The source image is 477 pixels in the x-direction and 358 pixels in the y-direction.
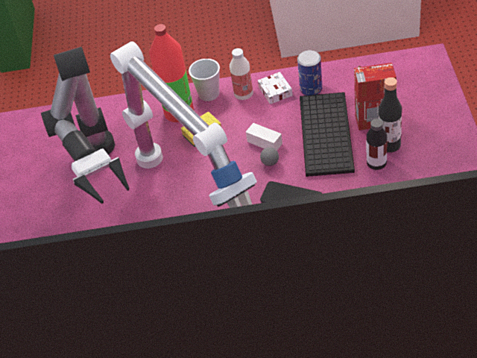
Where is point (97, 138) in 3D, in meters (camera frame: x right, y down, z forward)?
(-0.391, -0.112, 2.468)

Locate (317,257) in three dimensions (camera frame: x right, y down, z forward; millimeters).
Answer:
(182, 182, 2065)

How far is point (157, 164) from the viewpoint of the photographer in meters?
2.453

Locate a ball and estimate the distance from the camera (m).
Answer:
(269, 156), 2.374 m

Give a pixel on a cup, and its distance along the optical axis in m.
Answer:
(206,78), 2.527 m

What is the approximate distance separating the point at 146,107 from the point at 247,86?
36.3cm

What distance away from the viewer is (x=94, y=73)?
3.931 meters

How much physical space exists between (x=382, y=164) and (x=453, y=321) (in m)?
0.449

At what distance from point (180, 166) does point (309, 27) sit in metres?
1.501

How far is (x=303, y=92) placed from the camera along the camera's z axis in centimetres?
256.6

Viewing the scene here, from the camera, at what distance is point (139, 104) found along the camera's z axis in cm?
228.5

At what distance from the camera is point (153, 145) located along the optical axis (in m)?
2.428

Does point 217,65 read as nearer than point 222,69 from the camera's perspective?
Yes

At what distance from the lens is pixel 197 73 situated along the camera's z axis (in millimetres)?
2602

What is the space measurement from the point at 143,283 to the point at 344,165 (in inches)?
25.32

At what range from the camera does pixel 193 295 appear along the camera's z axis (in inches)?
83.72

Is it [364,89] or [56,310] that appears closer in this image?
[56,310]

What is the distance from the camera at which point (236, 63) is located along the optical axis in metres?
2.504
